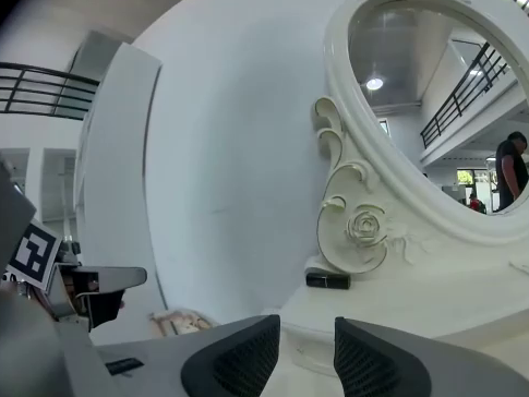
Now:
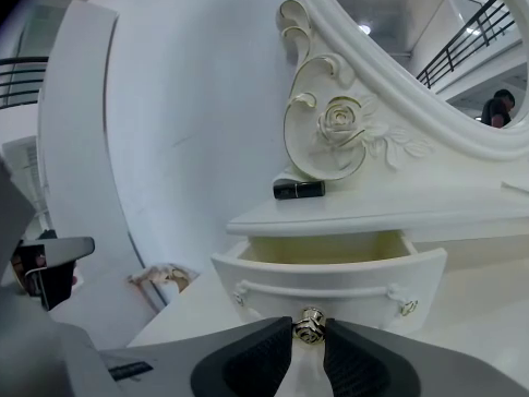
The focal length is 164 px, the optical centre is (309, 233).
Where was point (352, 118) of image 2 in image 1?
[377, 226]
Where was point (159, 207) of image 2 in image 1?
[192, 262]
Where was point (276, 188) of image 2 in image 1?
[308, 276]
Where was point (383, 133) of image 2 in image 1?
[402, 234]
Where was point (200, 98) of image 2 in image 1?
[239, 176]
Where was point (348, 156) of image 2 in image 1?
[371, 253]
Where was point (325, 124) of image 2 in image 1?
[353, 228]
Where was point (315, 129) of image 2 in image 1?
[344, 228]
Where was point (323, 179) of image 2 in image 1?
[349, 272]
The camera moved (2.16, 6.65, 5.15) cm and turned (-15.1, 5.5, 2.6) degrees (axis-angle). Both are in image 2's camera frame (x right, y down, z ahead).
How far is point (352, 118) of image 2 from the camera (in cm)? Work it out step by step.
Same point in image 1: (377, 226)
Lens distortion: too large to triangulate
Depth by eye ≈ 17.4 cm
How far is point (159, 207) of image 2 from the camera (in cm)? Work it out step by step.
Same point in image 1: (192, 262)
Lens distortion: too large to triangulate
Depth by eye ≈ 37.0 cm
